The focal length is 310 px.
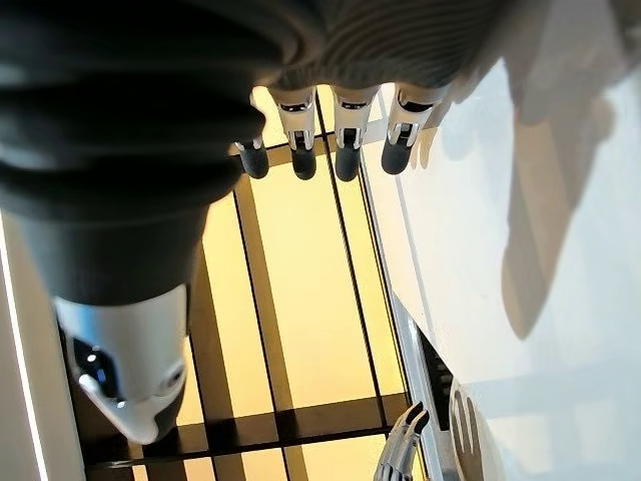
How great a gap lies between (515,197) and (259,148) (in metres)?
0.11

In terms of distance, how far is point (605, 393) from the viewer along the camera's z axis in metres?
0.06

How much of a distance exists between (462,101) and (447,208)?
58 millimetres

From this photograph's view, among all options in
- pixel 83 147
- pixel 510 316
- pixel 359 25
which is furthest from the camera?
pixel 510 316

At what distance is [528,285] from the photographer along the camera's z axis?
0.275ft

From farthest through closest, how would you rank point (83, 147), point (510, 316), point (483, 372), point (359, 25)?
point (483, 372) → point (510, 316) → point (359, 25) → point (83, 147)

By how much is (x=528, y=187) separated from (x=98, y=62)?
0.09 m

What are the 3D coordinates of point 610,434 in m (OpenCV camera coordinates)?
(0.063, 0.037, 0.064)

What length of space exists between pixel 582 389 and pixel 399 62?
0.09m

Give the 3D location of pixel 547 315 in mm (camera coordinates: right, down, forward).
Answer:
(59, 15, 78)

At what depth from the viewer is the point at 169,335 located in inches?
2.73

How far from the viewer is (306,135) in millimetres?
151

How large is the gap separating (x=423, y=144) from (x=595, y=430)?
0.13m

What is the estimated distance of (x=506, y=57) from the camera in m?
0.07

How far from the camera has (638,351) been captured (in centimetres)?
5.1

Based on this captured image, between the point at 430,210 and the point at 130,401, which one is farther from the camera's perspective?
the point at 430,210

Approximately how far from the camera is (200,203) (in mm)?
58

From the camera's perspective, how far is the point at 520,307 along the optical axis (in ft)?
0.30

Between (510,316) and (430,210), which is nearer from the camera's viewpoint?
(510,316)

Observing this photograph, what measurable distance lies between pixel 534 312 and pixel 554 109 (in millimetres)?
52

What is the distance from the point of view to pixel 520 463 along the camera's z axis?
0.13 meters

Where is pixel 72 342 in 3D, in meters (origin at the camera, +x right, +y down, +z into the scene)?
(-0.048, 0.018, 0.065)

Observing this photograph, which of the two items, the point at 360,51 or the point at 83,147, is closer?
the point at 83,147
